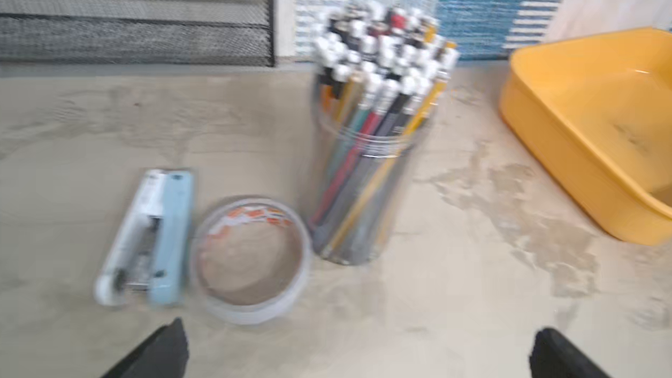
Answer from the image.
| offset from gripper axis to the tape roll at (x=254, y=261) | left by 9.0 cm and down by 12.7 cm |
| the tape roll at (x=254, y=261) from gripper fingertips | 22.5 cm |
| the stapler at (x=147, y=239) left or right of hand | left |
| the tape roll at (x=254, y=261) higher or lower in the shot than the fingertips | higher |
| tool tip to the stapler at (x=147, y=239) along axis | 15.5 cm |
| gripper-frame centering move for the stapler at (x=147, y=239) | left by 16.7 cm and down by 9.8 cm |
